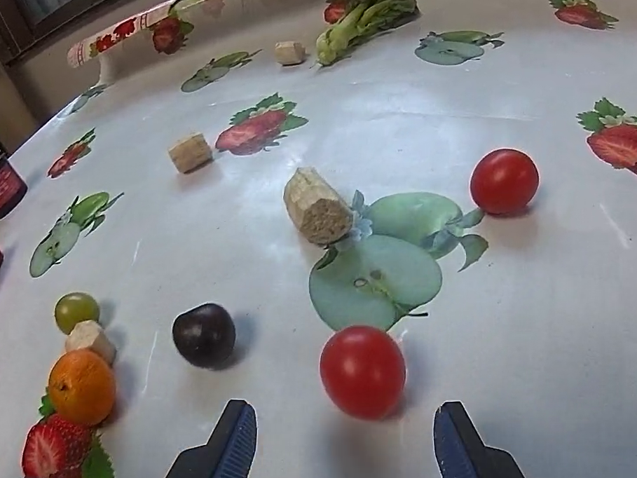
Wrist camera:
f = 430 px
Input: Is the orange located at (80, 381) positioned on the right or on the left of the red tomato located at (360, 359), as seen in the image?
Output: left
Input: I'm curious, is the red tomato located at (360, 359) narrower than 70 millimeters? Return a boolean.
Output: true
